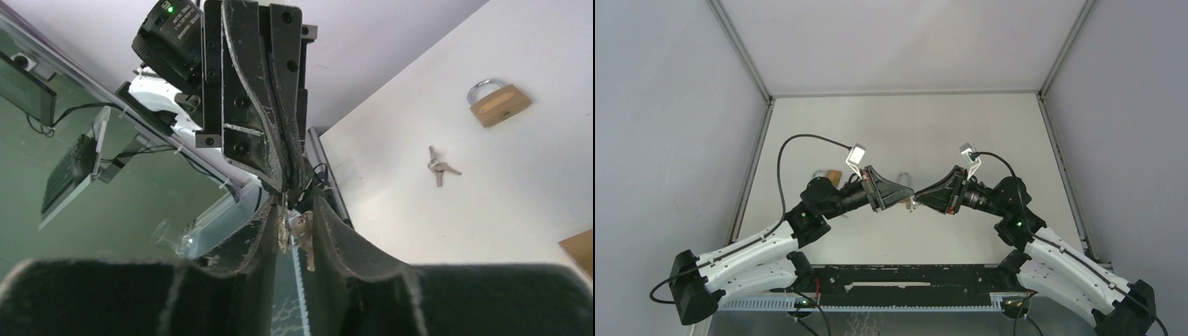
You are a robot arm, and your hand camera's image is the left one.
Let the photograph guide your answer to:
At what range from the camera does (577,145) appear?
14.16 inches

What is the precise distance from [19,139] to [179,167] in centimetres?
42.4

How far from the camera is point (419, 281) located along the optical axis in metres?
0.036

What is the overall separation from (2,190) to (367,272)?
124.8 cm

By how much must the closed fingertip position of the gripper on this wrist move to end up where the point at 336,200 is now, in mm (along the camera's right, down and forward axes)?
(73, 46, 433)

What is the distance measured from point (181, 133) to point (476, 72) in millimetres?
548

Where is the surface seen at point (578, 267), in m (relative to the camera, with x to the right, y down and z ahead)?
(0.271, 0.097, 0.290)

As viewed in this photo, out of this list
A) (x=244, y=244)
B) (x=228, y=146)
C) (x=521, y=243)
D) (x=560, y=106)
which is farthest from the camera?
(x=560, y=106)

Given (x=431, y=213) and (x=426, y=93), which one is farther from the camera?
(x=426, y=93)

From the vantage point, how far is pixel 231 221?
0.831 meters

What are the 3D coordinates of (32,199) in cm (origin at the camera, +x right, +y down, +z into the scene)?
(-83.6, 9.9, 93.5)

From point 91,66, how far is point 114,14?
0.137 m

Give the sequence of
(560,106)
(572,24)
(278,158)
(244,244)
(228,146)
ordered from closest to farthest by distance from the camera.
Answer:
(244,244) → (278,158) → (228,146) → (560,106) → (572,24)

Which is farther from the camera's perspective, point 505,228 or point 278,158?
point 505,228

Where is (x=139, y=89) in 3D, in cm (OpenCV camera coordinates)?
(-24.0, -11.9, 45.3)

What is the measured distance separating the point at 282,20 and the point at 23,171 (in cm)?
105.7

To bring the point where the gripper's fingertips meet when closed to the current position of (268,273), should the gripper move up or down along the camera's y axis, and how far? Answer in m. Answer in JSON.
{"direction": "down", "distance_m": 0.023}

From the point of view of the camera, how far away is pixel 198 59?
25.7cm

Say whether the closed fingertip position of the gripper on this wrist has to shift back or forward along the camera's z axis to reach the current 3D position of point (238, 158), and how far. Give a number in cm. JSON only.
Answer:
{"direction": "forward", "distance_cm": 4.4}

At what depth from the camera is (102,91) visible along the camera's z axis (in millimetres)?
693

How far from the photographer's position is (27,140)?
81.8 cm

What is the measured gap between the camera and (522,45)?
50.9 centimetres

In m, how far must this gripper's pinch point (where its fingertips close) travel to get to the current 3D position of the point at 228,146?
0.074

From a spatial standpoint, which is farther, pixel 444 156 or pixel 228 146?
pixel 444 156

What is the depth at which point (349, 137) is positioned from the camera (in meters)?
0.698

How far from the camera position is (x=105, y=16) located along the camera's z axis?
2.069 ft

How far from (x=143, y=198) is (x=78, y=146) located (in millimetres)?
336
